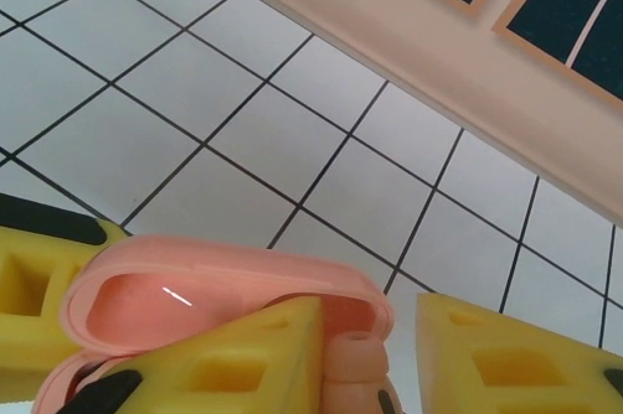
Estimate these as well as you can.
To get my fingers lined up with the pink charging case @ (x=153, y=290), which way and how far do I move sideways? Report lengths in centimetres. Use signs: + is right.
-3.7
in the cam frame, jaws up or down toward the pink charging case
up
